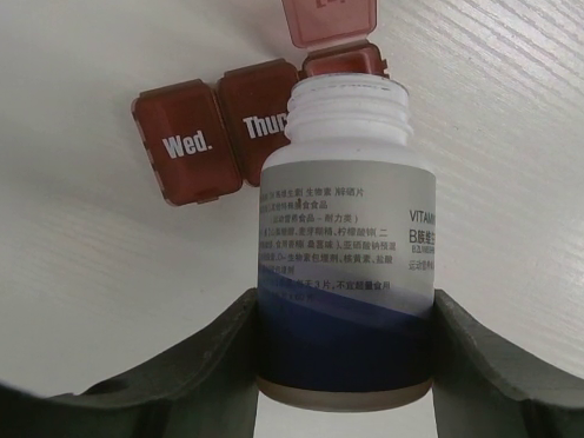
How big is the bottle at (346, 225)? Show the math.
Physical span ≈ 8.5 cm
Edges: (342, 410), (351, 74)
Apparent span = √((351 − 342)² + (410 − 74)²) = 336 px
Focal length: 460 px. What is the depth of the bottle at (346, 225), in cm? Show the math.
Distance = focal length × physical span / apparent span = 460 × 8.5 / 336 = 11.6 cm
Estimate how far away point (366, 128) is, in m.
0.12
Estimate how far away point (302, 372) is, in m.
0.11
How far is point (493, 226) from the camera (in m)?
0.20
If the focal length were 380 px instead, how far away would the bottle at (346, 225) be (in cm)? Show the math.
Distance = focal length × physical span / apparent span = 380 × 8.5 / 336 = 9.6 cm
